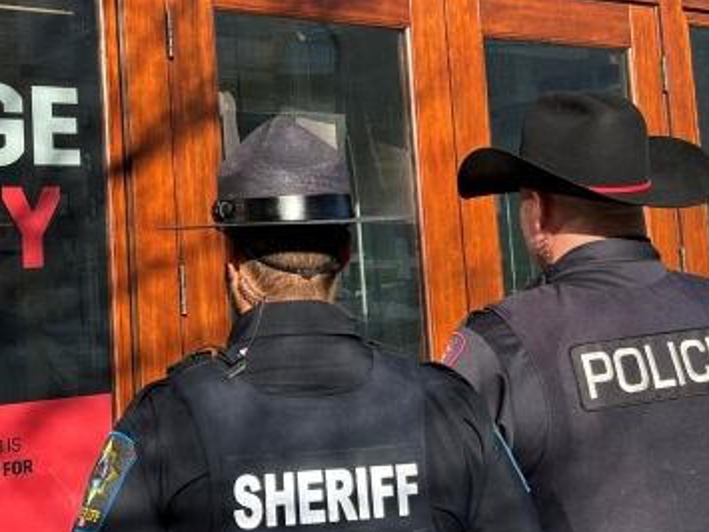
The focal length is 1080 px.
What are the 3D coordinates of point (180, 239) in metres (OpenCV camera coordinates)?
(-0.50, -0.08, 3.06)

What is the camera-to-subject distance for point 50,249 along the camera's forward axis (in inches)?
113

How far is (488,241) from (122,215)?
136 centimetres

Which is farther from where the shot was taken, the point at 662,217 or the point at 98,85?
the point at 662,217

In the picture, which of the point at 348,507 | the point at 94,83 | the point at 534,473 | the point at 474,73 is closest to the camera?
the point at 348,507

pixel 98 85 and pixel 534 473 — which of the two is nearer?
pixel 534 473

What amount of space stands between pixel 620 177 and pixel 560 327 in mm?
334

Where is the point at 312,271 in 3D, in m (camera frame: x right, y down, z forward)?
(-0.07, 0.01, 1.78)

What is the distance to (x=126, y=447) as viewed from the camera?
1622mm

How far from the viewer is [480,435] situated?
1.84m

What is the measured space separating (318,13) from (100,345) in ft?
4.27

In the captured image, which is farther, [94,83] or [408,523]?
[94,83]

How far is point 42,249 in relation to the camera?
284 cm

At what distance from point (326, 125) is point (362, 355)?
1818 millimetres

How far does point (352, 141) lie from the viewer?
3.57 meters

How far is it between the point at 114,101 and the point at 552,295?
4.69ft

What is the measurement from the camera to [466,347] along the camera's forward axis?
2152 mm

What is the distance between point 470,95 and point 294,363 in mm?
2277

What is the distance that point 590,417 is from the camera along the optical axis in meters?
2.06

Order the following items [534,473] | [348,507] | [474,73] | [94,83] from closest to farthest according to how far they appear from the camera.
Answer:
[348,507] < [534,473] < [94,83] < [474,73]

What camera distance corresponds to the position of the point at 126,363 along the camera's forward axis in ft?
9.63

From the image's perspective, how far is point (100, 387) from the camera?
9.52ft

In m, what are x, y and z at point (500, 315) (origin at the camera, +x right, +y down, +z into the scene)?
(0.28, 0.10, 2.18)
